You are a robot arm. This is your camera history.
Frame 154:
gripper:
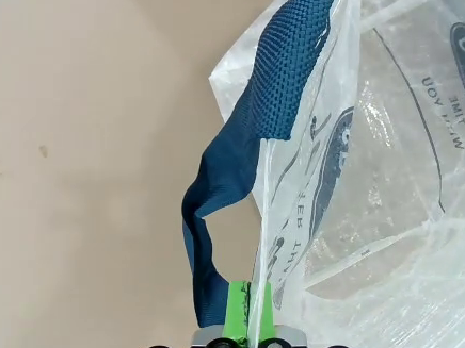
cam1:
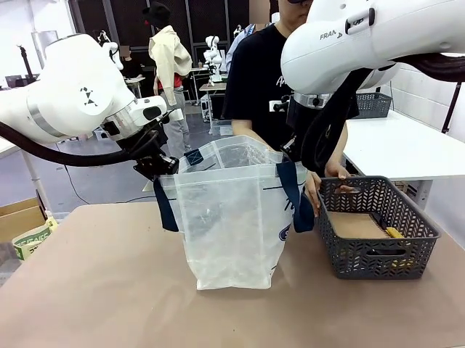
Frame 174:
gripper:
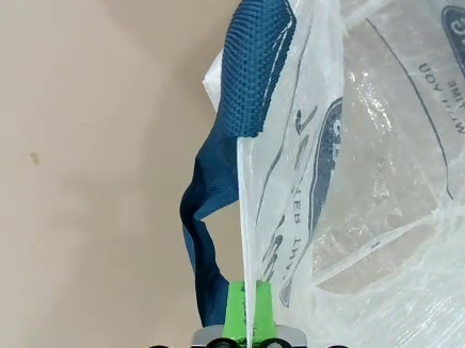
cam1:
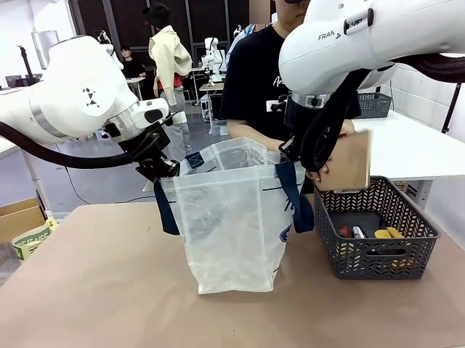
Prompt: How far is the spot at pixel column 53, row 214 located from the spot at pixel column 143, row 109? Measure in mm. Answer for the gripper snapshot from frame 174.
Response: 136 mm.

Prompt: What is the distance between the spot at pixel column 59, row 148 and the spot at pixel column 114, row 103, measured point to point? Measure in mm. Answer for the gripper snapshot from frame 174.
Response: 69 mm.

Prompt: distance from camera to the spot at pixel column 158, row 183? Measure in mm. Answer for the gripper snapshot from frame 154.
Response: 374 mm.

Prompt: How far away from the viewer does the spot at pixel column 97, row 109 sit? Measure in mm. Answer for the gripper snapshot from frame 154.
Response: 365 mm.

